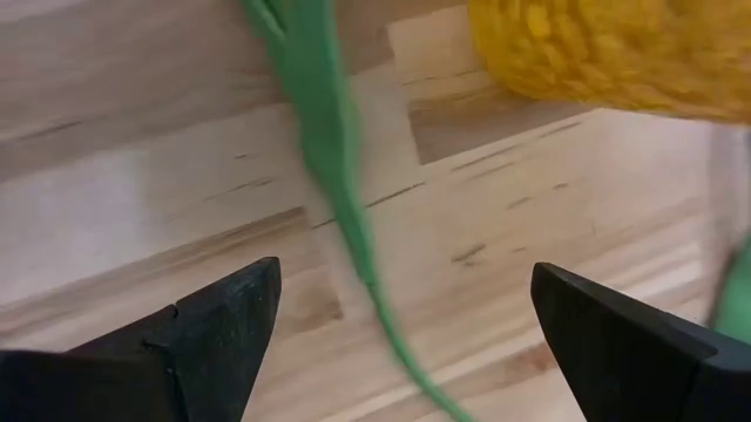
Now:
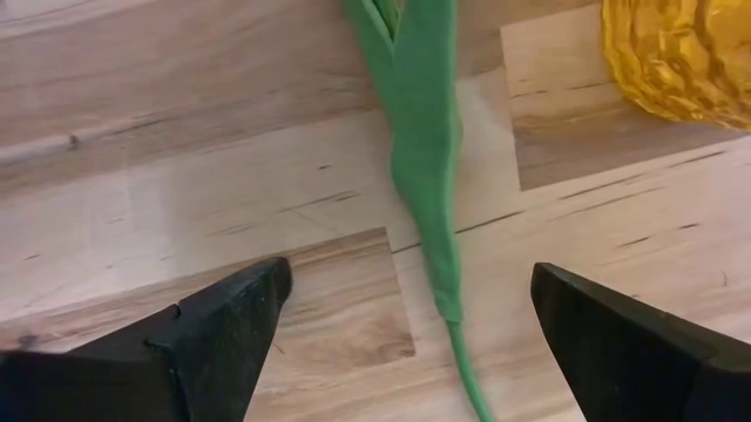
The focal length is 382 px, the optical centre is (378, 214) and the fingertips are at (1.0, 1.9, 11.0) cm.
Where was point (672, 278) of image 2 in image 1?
[553, 232]
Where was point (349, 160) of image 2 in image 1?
[264, 148]
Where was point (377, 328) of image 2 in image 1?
[307, 297]
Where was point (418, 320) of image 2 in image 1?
[342, 287]
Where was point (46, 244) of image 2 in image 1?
out of view
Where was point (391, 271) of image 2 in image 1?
[312, 245]
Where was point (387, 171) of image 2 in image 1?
[300, 157]
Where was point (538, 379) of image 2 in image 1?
[452, 329]
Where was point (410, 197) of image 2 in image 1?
[322, 179]
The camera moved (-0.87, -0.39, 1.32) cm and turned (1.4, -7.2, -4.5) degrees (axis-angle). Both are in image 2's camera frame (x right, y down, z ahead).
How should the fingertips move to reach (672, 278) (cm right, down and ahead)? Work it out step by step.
In image 1: (553, 232)
Lens distortion: small
Without the rotation = (553, 232) rotated by (-1.4, 7.2, 4.5) degrees = (613, 260)
Disparity in x = 613 - 672 = -59 px
Pixels from centre = 613 - 378 = 235 px
Depth = (focal length * move right - pixels from centre * move ahead) / disparity = (382 * (-0.87) - 235 * 1.32) / (-59) = (-332.34 - 310.2) / (-59) = -642.54 / (-59) = 10.9 cm
Right of the camera: about 8.6 cm
Down from the camera: about 1.9 cm
Offset = (right, down, depth) - fingertips = (8.6, 1.9, 10.9) - (1.0, 1.9, 11.0) = (7.6, 0.0, -0.1) cm
Between the fingers? no
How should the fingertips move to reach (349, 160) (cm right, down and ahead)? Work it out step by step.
In image 1: (264, 148)
Lens distortion: small
Without the rotation = (264, 148) rotated by (-1.4, 7.2, 4.5) degrees = (320, 153)
Disparity in x = 320 - 349 = -29 px
Pixels from centre = 320 - 378 = -58 px
Depth = (focal length * move right - pixels from centre * move ahead) / disparity = (382 * (-0.87) - (-58) * 1.32) / (-29) = (-332.34 - (-76.56)) / (-29) = -255.78 / (-29) = 8.8 cm
Right of the camera = (x - centre x) * depth / focal length = (349 - 378) * 8.8 / 382 = -0.7 cm
Down from the camera = (y - centre y) * depth / focal length = (160 - 214) * 8.8 / 382 = -1.2 cm
Offset = (right, down, depth) - fingertips = (-0.7, -1.2, 8.8) - (1.0, 1.9, 11.0) = (-1.7, -3.1, -2.2) cm
Between the fingers? no
